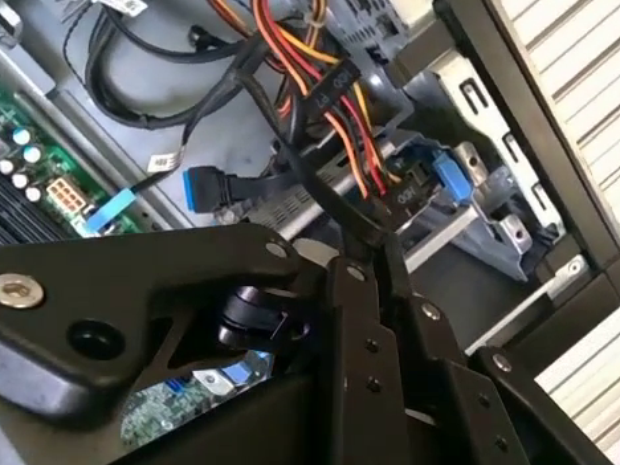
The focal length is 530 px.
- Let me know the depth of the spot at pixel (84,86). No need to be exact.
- From the viewpoint of this photo, the spot at pixel (84,86) is 12 inches away.
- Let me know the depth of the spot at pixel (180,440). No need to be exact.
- From the viewpoint of this photo, the spot at pixel (180,440) is 3 inches away.
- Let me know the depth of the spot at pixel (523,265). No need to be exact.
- From the viewpoint of this photo, the spot at pixel (523,265) is 8 inches away.
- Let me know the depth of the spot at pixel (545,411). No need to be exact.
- From the viewpoint of this photo, the spot at pixel (545,411) is 4 inches away.
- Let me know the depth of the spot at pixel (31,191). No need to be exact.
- From the viewpoint of this photo, the spot at pixel (31,191) is 11 inches away.
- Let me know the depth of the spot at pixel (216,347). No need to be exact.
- From the viewpoint of this photo, the spot at pixel (216,347) is 4 inches away.
